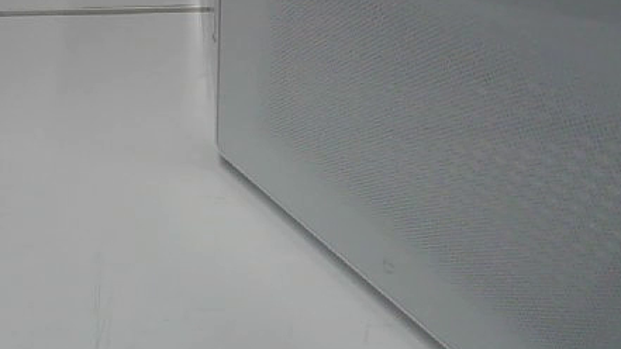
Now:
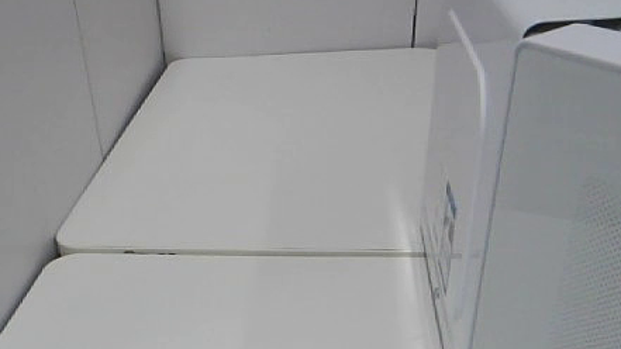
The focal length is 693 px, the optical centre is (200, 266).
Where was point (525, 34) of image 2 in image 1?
out of view
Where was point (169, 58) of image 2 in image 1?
out of view
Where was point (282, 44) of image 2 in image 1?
out of view
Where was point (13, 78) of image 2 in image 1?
out of view
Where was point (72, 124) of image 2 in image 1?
out of view
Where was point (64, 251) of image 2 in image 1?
out of view
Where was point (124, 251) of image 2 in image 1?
out of view
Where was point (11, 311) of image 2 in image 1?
out of view
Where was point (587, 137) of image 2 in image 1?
out of view
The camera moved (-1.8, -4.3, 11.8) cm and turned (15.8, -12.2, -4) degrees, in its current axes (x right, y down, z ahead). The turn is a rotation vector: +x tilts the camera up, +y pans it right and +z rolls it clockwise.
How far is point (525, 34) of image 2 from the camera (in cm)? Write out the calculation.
Match in image 1: out of view, so can't triangulate
Depth by eye ~ 26.6 cm
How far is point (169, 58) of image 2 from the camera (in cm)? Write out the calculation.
Match in image 1: out of view, so can't triangulate
Depth by eye ~ 111.4 cm
